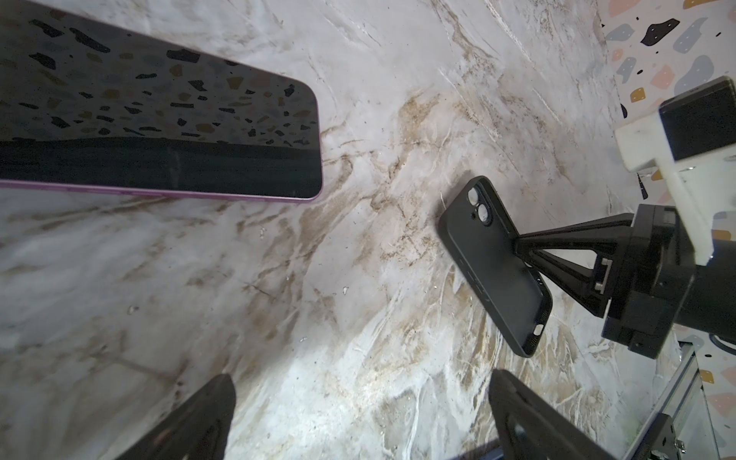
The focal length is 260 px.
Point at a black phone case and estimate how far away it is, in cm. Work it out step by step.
Location: (510, 286)
Endpoints: (457, 196), (538, 342)
Size in the image = sqrt((538 - 457)**2 + (342 - 196)**2) = 167 px
Real size ~ 15.5 cm
Distance from the camera = focal length * real size / size in the image = 260 * 15.5 / 167 = 24.1 cm
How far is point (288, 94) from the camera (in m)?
0.15
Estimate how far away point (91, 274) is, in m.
0.11
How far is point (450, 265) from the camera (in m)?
0.21
